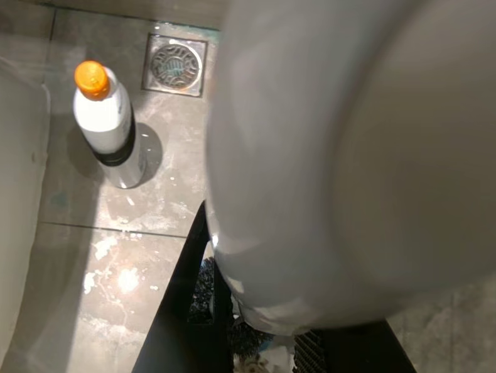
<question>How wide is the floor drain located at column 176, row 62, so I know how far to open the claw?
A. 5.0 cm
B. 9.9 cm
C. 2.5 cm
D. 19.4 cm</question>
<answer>B.</answer>
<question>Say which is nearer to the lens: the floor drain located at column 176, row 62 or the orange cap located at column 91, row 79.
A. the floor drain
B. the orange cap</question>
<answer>B.</answer>
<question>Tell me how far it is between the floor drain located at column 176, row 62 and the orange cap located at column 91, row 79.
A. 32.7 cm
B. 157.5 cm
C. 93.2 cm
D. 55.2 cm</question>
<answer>A.</answer>
